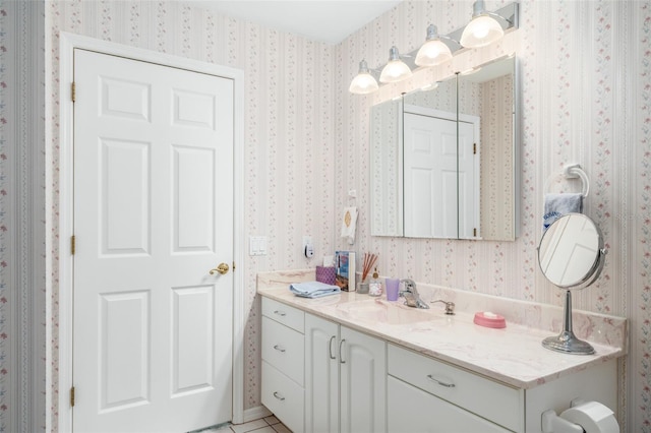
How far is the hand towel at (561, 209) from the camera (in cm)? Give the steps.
Edge pixels: (543, 211), (582, 211)
True size ≈ 14.5 cm
Apparent size = 582 − 543 = 39 px
Focal length ≈ 400 px
Distance = focal length × true size ÷ apparent size = 400 × 14.5 ÷ 39 = 148.7 cm
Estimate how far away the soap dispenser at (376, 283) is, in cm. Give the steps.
Edge pixels: (375, 267), (375, 296)
True size ≈ 17.1 cm
Apparent size = 296 − 267 = 29 px
Distance = focal length × true size ÷ apparent size = 400 × 17.1 ÷ 29 = 235.9 cm
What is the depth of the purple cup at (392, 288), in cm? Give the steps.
Edge pixels: (392, 278), (392, 301)
True size ≈ 13.2 cm
Apparent size = 301 − 278 = 23 px
Distance = focal length × true size ÷ apparent size = 400 × 13.2 ÷ 23 = 229.6 cm
